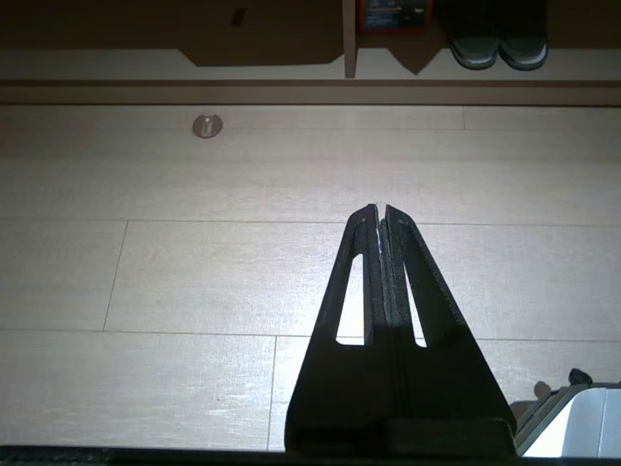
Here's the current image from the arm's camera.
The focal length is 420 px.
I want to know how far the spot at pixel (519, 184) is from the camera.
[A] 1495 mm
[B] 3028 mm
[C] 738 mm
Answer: C
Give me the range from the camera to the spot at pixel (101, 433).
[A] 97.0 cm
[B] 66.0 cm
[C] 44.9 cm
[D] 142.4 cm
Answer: B
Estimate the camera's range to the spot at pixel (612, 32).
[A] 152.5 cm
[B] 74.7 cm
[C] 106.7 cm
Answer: B
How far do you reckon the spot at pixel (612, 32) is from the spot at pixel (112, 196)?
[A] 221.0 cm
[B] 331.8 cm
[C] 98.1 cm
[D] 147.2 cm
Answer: C
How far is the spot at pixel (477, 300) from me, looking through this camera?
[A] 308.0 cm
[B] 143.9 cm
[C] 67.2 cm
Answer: C
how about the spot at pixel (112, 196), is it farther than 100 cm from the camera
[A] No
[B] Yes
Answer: A
